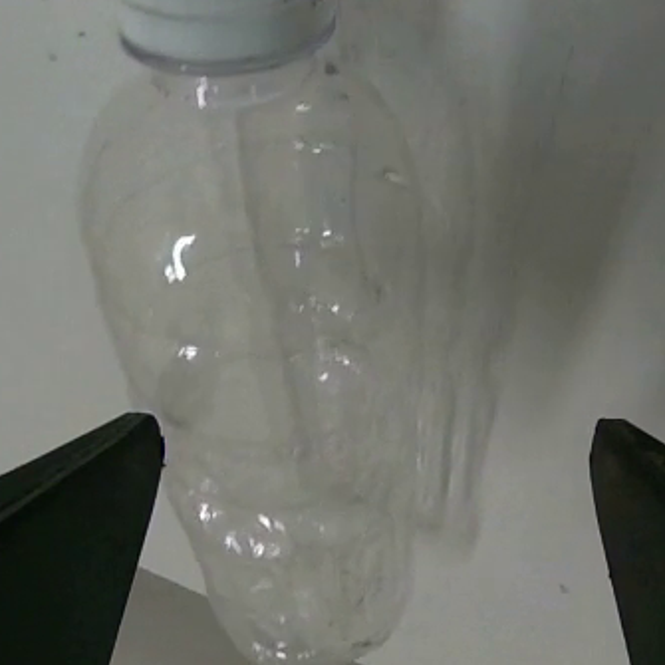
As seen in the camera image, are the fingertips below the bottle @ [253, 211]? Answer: Yes
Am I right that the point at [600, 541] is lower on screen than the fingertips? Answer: Yes
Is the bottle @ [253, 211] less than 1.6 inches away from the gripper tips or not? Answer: No
